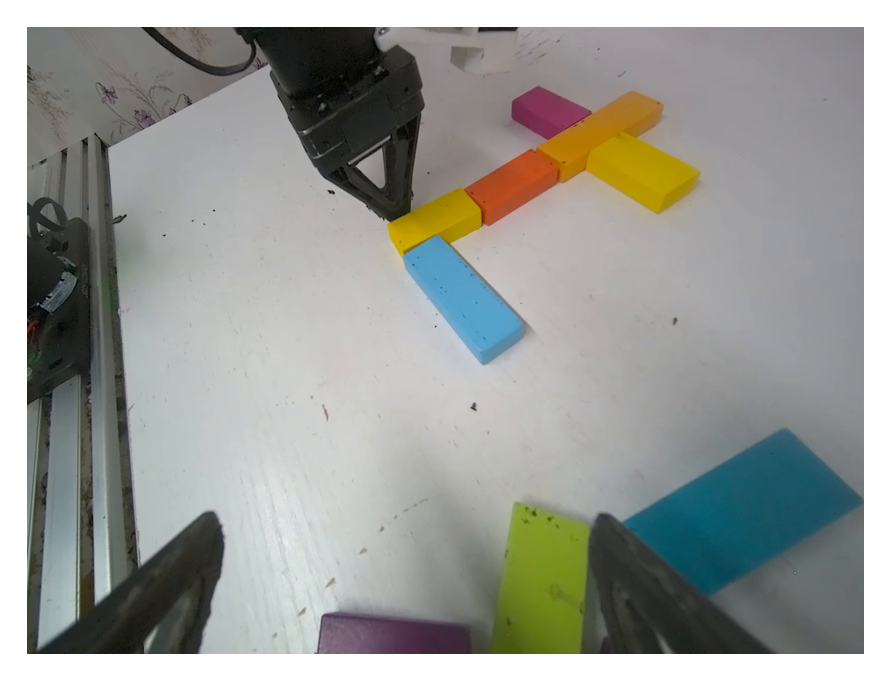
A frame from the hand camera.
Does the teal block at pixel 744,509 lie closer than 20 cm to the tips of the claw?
Yes
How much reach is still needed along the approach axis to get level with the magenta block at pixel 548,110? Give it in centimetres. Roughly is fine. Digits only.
27
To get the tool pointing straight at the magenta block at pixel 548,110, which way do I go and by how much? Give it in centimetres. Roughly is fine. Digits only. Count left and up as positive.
[-12, 10]
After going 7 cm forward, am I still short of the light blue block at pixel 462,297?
Yes
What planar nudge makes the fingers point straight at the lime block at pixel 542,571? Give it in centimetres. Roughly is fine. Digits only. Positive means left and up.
[-6, -5]
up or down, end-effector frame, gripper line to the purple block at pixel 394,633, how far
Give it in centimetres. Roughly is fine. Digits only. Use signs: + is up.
-8
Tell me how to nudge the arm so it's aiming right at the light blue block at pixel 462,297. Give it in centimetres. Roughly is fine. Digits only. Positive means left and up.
[-4, 0]
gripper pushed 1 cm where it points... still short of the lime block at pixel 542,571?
Yes
